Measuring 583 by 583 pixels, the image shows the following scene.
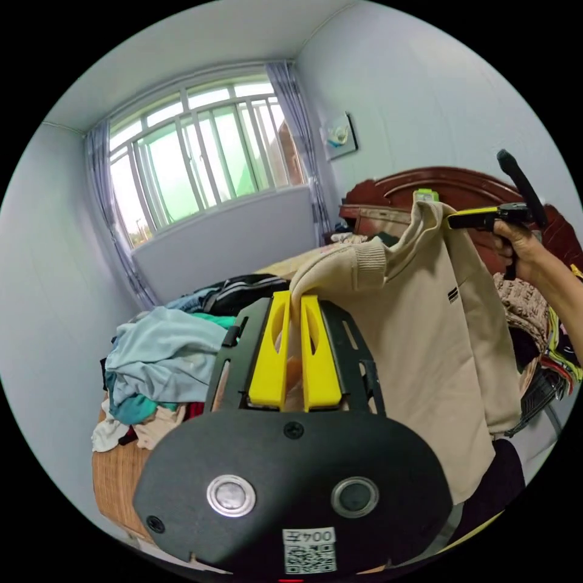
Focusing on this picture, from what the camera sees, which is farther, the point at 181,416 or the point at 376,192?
the point at 376,192

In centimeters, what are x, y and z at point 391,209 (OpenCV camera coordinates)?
(96.7, -86.4, 140.1)

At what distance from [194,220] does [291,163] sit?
172.2 cm

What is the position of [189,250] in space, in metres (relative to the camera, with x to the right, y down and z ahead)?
(-1.467, -0.655, 2.119)

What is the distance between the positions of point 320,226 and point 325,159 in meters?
1.099

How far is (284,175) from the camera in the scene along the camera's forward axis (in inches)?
90.68

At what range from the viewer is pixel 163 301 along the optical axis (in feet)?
7.199

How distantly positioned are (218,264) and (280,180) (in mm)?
1619

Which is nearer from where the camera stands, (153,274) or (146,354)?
(146,354)

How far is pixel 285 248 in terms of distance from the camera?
2.636m

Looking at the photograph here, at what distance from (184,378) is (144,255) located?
2.354m

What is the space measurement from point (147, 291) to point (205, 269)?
0.981m

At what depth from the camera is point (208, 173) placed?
189.5 cm

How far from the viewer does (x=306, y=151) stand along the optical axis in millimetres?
2027

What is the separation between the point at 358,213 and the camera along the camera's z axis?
184.3 centimetres

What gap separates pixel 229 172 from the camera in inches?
79.39

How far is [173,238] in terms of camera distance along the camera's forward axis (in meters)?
1.969

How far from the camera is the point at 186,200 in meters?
1.947

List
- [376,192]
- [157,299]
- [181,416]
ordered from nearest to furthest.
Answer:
[181,416], [376,192], [157,299]

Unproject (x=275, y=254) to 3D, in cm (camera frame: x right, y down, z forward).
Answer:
(-28.2, -66.5, 261.3)

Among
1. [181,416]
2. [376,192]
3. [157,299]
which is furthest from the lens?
[157,299]

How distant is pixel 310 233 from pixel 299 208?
1.456 ft
